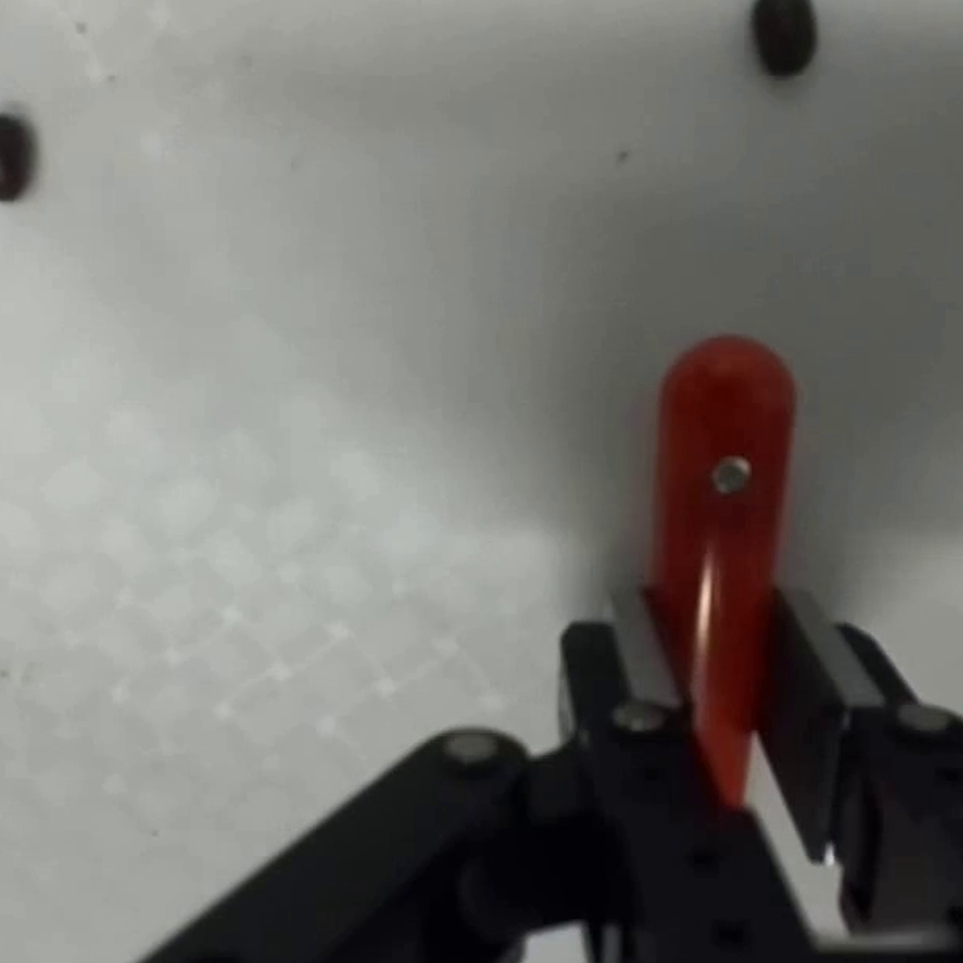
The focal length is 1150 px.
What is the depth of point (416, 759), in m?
0.120
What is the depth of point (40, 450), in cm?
16.5
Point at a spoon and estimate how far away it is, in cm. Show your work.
Position in the image: (727, 424)
Edge pixels: (653, 566), (772, 573)
Apparent size = √((772 − 653)² + (573 − 566)²) = 119 px
Real size ≈ 1.6 cm
Depth = focal length × real size ÷ apparent size = 1150 × 1.6 ÷ 119 = 15.5 cm
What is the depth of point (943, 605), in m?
0.176
